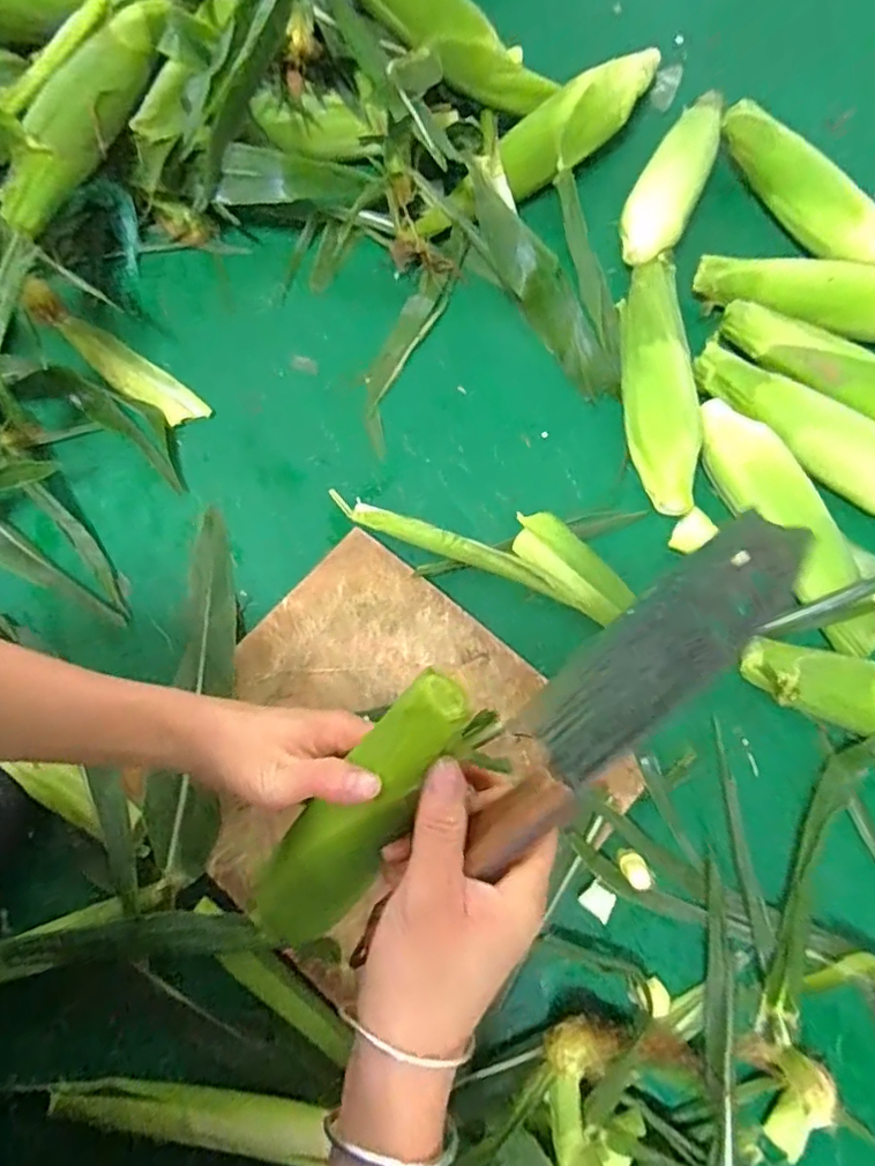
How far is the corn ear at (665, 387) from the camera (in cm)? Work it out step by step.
Edge pixels: (650, 260), (675, 518)
True size ≈ 22.0 cm
Size in the image = √((675 − 650)² + (518 − 260)²) = 259 px
Focal length ≈ 650 px
Distance from the camera = focal length × true size ÷ size in the image = 650 × 22.0 ÷ 259 = 55.2 cm
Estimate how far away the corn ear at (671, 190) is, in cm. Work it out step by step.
Edge pixels: (714, 91), (630, 267)
True size ≈ 18.8 cm
Size in the image = √((714 − 630)² + (267 − 91)²) = 195 px
Distance from the camera = focal length × true size ÷ size in the image = 650 × 18.8 ÷ 195 = 62.7 cm
